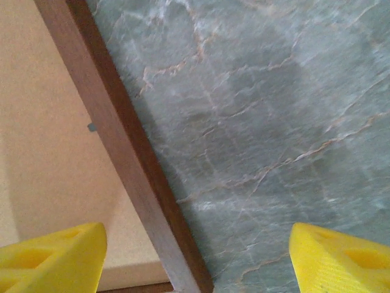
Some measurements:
Query: what correction lines the end effector up with the moulding located at (116,134)? horizontal and vertical
Answer in a sentence.
Result: It needs 4.0 centimetres to the left and 2.6 centimetres up.
Query: Approach-axis distance from fingertips to the moulding located at (116,134), please. Tell me briefly.
Result: Close to 3.7 centimetres.
